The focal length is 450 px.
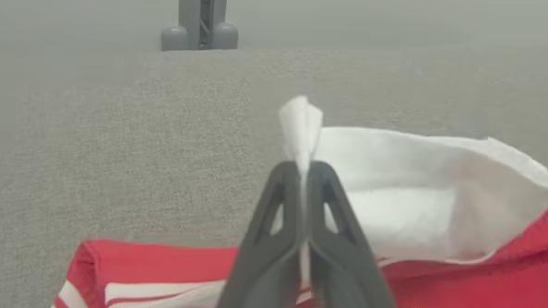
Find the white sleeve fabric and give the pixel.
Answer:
(403, 188)

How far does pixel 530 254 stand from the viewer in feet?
0.869

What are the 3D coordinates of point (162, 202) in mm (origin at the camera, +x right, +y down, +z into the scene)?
(-63, 28, 266)

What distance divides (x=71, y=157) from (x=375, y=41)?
63.1 centimetres

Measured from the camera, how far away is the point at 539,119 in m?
0.406

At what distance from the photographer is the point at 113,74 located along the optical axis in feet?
1.190

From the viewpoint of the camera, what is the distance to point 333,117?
34.6 centimetres

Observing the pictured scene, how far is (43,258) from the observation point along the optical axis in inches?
9.11

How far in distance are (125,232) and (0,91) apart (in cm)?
16.1

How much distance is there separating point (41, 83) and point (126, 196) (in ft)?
0.444

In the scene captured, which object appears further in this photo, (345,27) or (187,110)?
(345,27)

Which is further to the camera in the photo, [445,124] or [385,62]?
[385,62]

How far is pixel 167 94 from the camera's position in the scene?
13.70 inches

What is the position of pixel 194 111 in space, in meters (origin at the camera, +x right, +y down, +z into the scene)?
(-0.057, -0.032, 0.335)

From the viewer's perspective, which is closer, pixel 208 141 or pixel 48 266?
pixel 48 266

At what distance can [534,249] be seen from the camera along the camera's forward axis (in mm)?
262

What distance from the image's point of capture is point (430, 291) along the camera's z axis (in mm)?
245

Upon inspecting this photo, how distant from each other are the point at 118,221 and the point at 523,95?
1.306ft
